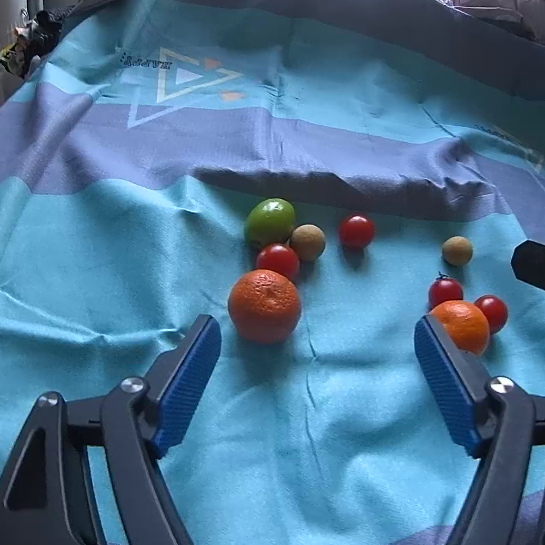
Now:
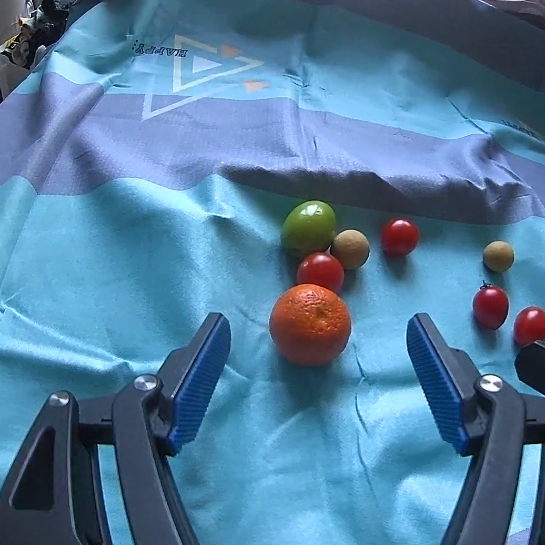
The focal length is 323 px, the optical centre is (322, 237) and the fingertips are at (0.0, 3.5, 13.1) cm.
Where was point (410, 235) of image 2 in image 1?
[366, 230]
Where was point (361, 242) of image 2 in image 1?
[316, 235]
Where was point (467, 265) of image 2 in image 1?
[425, 258]
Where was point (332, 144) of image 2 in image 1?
[297, 148]
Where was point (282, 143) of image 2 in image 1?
[251, 148]
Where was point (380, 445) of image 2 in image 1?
[327, 421]
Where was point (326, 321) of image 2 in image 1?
[275, 300]
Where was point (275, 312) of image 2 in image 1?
[232, 293]
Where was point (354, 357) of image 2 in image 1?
[307, 340]
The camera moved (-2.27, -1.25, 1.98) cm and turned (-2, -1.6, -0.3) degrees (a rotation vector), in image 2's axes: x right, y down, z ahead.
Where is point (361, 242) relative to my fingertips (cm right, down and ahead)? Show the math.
Same point in image 1: (316, 235)
Lens distortion: small
With the camera's turn undone = (316, 235) rotated by (2, 1.6, 0.3) degrees = (325, 224)
Parallax in x = 325 - 361 = -36 px
Pixels from centre = 325 - 322 = 3 px
Depth = (focal length * move right - pixels from centre * move ahead) / parallax = (323 * (-2.27) - 3 * 1.98) / (-36) = (-733.21 - 5.94) / (-36) = -739.15 / (-36) = 20.5 cm
Right of the camera = (x - centre x) * depth / focal length = (361 - 322) * 20.5 / 323 = 2.5 cm
Down from the camera = (y - centre y) * depth / focal length = (242 - 237) * 20.5 / 323 = 0.3 cm
From the fingertips = (right, down, depth) - fingertips = (2.5, 0.3, 20.5) - (0.0, 3.5, 13.1) = (2.5, -3.2, 7.4) cm
Between the fingers? no
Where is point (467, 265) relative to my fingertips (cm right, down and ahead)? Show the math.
Same point in image 1: (425, 258)
Lens distortion: too large to triangulate
Depth ~ 24.3 cm
Right of the camera ~ 11.8 cm
Down from the camera ~ 2.3 cm
From the fingertips = (right, down, depth) - fingertips = (11.8, 2.3, 24.3) - (0.0, 3.5, 13.1) = (11.8, -1.2, 11.2) cm
Between the fingers? no
